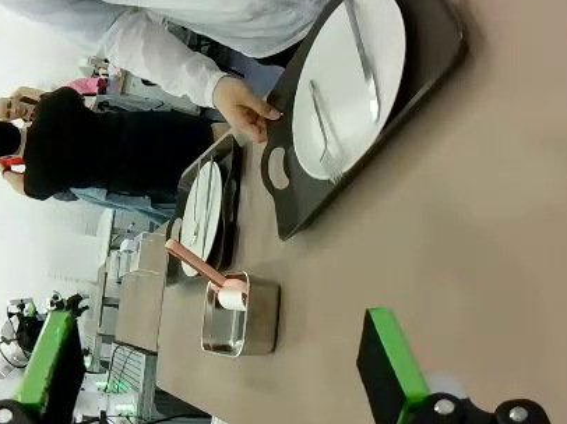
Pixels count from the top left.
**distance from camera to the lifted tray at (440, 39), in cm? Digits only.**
48.2

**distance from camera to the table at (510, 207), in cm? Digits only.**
39.5

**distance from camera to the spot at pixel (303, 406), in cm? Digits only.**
61.2

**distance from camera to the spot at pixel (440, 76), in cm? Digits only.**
47.4

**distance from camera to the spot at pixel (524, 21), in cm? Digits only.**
40.0

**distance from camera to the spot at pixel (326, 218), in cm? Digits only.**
66.3

